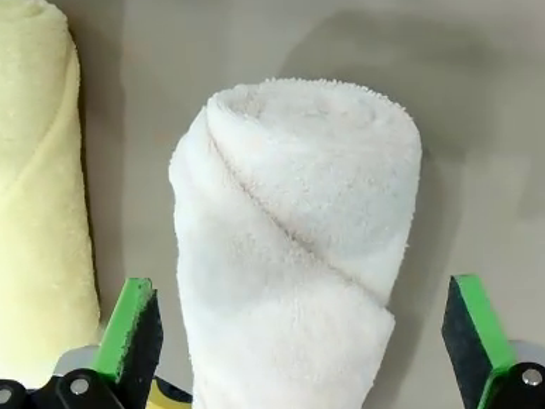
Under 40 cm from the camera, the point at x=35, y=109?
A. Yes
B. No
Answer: A. Yes
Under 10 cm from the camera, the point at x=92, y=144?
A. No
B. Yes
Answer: A. No
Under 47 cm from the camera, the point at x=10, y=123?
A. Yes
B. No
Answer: A. Yes
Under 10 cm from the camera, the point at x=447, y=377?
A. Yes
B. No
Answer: B. No
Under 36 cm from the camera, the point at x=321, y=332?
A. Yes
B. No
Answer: A. Yes
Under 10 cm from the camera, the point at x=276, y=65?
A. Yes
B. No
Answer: B. No
